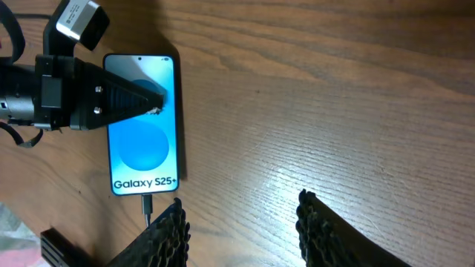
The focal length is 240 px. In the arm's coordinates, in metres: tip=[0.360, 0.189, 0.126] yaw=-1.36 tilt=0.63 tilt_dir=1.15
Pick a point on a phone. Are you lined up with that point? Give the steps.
Phone: pixel (144, 142)
Where the gripper would land if it went straight down: (314, 162)
Error right in the picture ~ -0.179 m
Error up in the picture ~ 0.011 m
Picture right, in the arm's axes = (cos(yaw), sin(yaw)) = (cos(-1.36), sin(-1.36)) = (0.209, -0.978)
Picture up, in the arm's axes = (-sin(yaw), cos(yaw)) = (0.978, 0.209)
Move = error right * picture right + error up * picture up = -0.179 * (0.209, -0.978) + 0.011 * (0.978, 0.209) = (-0.027, 0.177) m
New position = tip + move = (0.360, 0.189) + (-0.027, 0.177) = (0.333, 0.366) m
Distance to move = sqrt((-0.027)**2 + 0.177**2) = 0.179 m
Lined up (within 0.02 m)? 0.179 >= 0.02, so no
